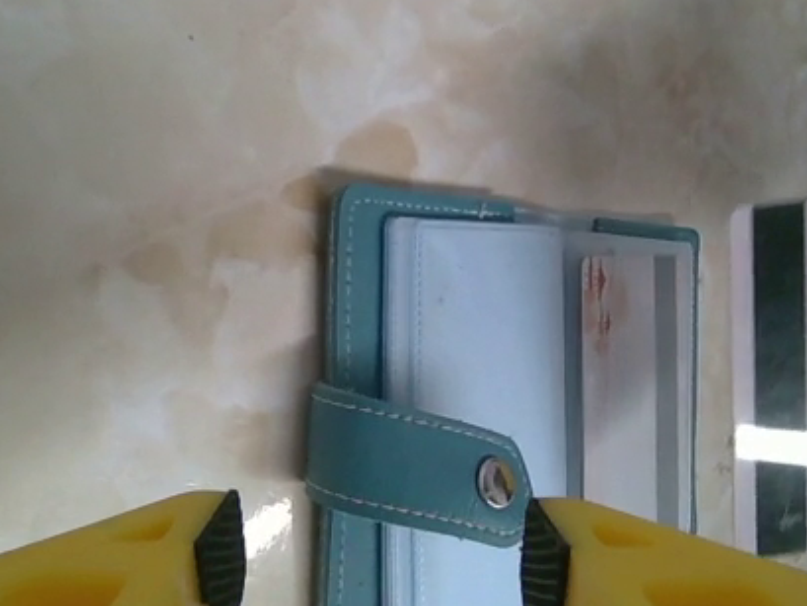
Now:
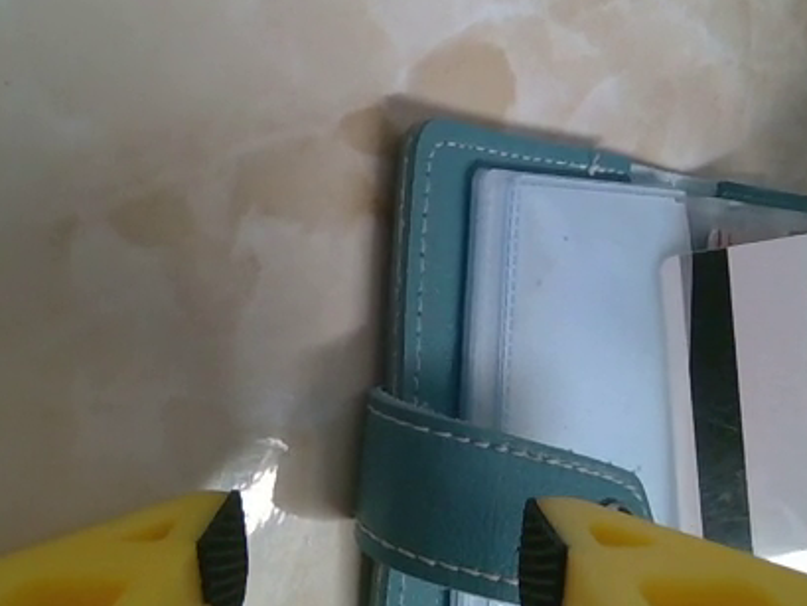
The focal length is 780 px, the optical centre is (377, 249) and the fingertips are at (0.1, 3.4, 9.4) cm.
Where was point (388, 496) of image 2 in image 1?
[327, 455]
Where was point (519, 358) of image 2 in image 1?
[427, 356]
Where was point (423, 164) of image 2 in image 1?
[346, 216]
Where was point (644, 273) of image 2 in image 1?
[527, 291]
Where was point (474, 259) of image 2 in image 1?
[388, 284]
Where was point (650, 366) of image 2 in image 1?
[533, 360]
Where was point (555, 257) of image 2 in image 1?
[453, 280]
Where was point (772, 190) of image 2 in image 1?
[644, 223]
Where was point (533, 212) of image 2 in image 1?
[433, 248]
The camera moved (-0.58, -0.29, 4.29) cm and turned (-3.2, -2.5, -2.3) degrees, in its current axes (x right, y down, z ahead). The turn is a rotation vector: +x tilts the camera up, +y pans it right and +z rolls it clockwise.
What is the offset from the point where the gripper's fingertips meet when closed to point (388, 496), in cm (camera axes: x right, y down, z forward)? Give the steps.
Match in image 1: (327, 455)
Lens distortion: small
With the camera's turn undone = (327, 455) rotated by (3.2, 2.5, 2.3) degrees = (354, 407)
Parallax in y = 407 - 496 = -89 px
Pixels from centre = 407 - 249 = 158 px
Depth = (focal length · move down - pixels from centre · move ahead) / parallax = (780 · (-0.29) - 158 · 4.29) / (-89) = (-226.2 - 677.82) / (-89) = -904.02 / (-89) = 10.2 cm
Right of the camera = (x - centre x) · depth / focal length = (388 - 377) · 10.2 / 780 = 0.1 cm
Down from the camera = (y - centre y) · depth / focal length = (496 - 249) · 10.2 / 780 = 3.2 cm
From the fingertips = (right, down, depth) - fingertips = (0.1, 3.2, 10.2) - (0.1, 3.4, 9.4) = (0.0, -0.2, 0.8) cm
Would closing now pinch that exact spot? maybe
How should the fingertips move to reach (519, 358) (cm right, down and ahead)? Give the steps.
Match in image 1: (427, 356)
Lens distortion: small
With the camera's turn undone = (427, 356) rotated by (3.2, 2.5, 2.3) degrees = (457, 315)
Parallax in x = 457 - 519 = -62 px
Pixels from centre = 457 - 377 = 80 px
Depth = (focal length · move right - pixels from centre · move ahead) / parallax = (780 · (-0.58) - 80 · 4.29) / (-62) = (-452.4 - 343.2) / (-62) = -795.6 / (-62) = 12.8 cm
Right of the camera = (x - centre x) · depth / focal length = (519 - 377) · 12.8 / 780 = 2.3 cm
Down from the camera = (y - centre y) · depth / focal length = (358 - 249) · 12.8 / 780 = 1.8 cm
From the fingertips = (right, down, depth) - fingertips = (2.3, 1.8, 12.8) - (0.1, 3.4, 9.4) = (2.2, -1.6, 3.4) cm
Would closing now pinch that exact spot? no
